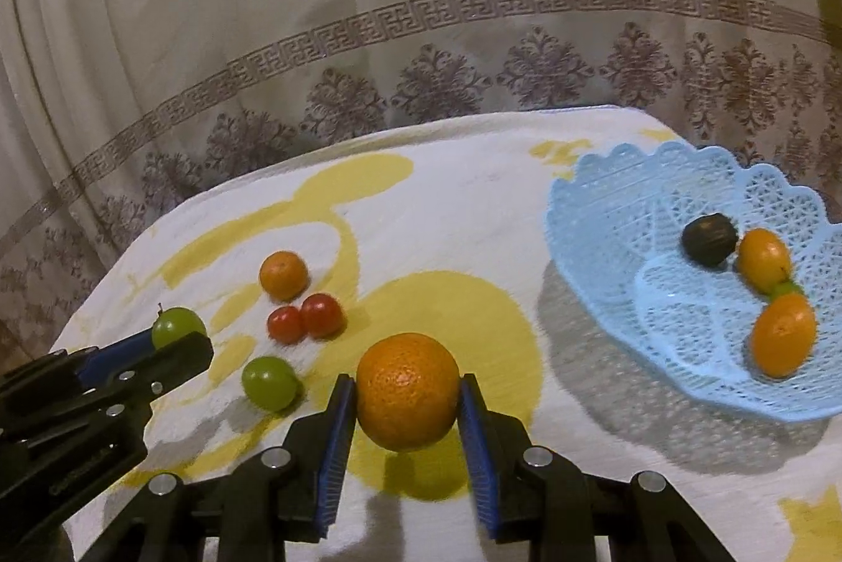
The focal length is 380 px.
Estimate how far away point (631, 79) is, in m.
0.438
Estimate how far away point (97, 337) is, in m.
0.344
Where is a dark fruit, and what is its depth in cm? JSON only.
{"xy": [709, 240], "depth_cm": 17.9}
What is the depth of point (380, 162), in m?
0.450
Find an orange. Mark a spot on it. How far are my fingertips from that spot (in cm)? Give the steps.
Where the fingertips would meet: pixel (406, 396), depth ≈ 12.9 cm
Orange: pixel (405, 375), depth ≈ 10.7 cm
Ahead = object depth − fingertip depth = 10.7 − 12.9 = -2.2 cm
Right of the fingertips ≈ 0.0 cm
Down from the fingertips ≈ -1.2 cm
Straight-line distance = √(ahead² + right² + down²) = √((-2.2)² + 0.0² + (-1.2)²) = 2.5 cm
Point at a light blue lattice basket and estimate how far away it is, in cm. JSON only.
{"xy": [616, 223], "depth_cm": 21.6}
